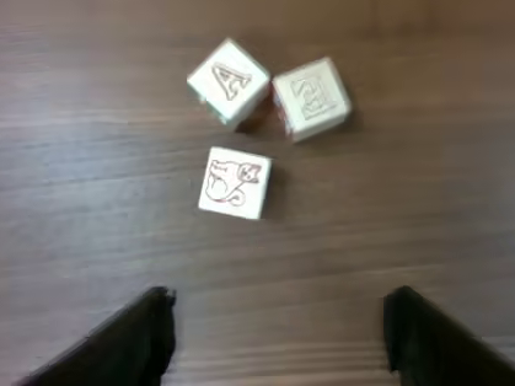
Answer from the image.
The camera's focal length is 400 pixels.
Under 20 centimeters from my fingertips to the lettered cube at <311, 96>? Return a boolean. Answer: True
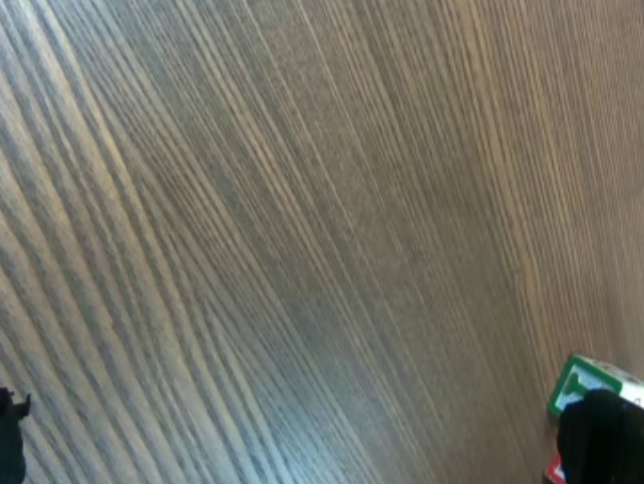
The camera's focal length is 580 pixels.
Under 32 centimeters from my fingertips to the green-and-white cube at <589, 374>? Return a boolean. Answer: True
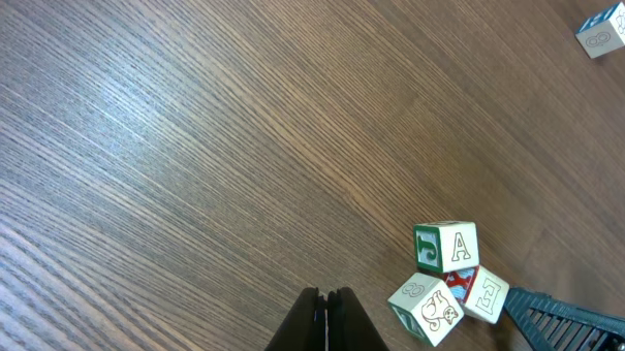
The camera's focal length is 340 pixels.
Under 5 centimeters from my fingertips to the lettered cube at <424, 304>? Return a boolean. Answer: False
